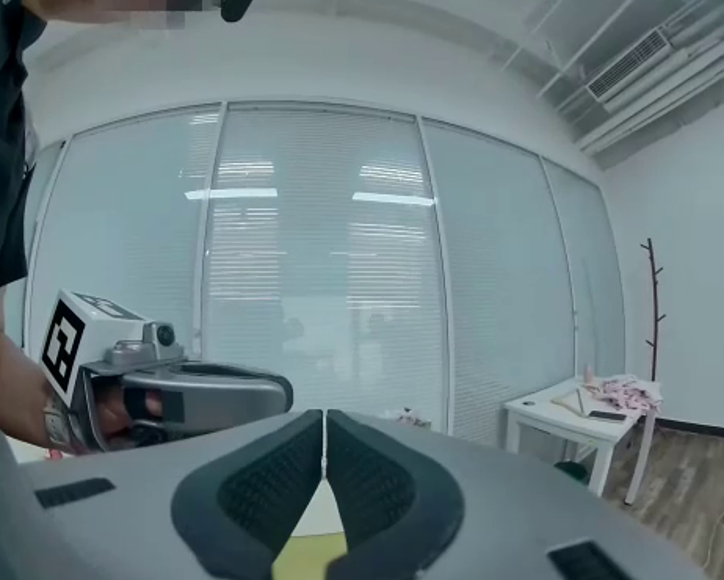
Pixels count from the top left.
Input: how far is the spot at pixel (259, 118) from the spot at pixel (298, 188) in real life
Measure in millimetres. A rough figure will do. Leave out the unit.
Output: 483
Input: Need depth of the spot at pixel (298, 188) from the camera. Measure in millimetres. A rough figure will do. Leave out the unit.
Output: 989
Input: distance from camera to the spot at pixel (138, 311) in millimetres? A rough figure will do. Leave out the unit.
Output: 729
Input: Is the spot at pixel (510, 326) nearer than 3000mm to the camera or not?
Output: Yes.
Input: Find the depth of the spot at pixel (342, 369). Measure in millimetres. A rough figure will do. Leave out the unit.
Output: 951
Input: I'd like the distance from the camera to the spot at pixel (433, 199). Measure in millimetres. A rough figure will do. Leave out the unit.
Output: 1162
